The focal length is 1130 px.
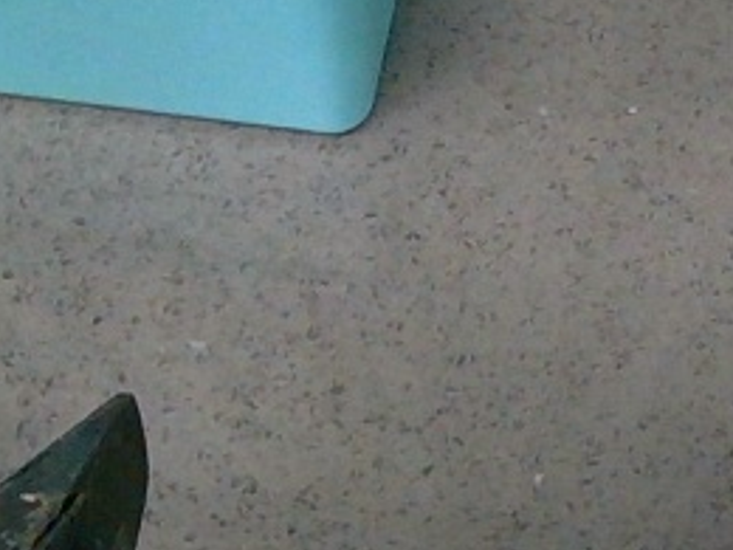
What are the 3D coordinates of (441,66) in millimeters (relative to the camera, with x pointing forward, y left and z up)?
(353, -24, 67)

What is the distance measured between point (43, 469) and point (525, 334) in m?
0.233

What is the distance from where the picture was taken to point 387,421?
30.6 centimetres

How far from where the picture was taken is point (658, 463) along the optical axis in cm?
29.5

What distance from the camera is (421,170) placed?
33.7cm

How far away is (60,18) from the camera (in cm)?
30.2

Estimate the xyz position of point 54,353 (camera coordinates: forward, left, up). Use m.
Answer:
(0.322, 0.084, -0.021)

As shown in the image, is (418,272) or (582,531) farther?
(418,272)

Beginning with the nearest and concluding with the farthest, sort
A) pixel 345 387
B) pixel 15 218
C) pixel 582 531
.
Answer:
pixel 582 531 < pixel 345 387 < pixel 15 218

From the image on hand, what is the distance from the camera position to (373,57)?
319 millimetres

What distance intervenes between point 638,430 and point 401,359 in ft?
0.219

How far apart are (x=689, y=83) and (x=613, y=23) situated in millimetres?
33

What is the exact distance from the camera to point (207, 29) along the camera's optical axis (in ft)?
0.966

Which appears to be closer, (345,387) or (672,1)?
(345,387)

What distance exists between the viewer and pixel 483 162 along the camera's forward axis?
0.336m

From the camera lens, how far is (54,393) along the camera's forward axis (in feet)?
1.041

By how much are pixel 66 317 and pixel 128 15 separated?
0.088 meters

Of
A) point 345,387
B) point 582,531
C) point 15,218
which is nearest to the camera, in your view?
point 582,531

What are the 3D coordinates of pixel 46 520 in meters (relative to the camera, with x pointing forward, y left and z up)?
(0.085, 0.023, -0.017)

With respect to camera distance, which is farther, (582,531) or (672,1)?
(672,1)

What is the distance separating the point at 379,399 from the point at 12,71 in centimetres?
14.5

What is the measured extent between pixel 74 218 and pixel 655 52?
186 mm

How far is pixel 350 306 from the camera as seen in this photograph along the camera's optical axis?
0.320 meters
